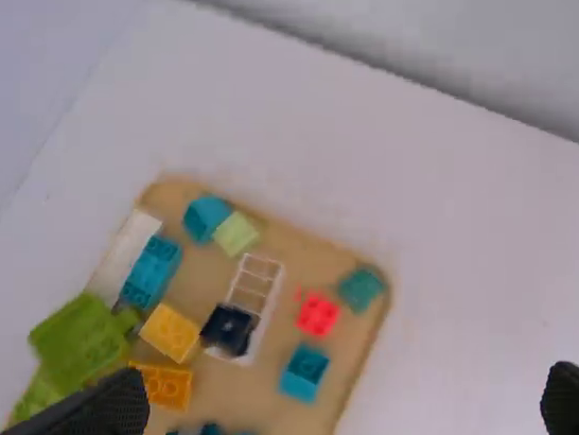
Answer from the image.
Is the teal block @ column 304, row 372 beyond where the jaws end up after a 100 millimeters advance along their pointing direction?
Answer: yes
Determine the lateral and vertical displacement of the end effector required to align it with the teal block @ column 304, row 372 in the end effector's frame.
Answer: Shift 34 millimeters to the left and 183 millimeters down.
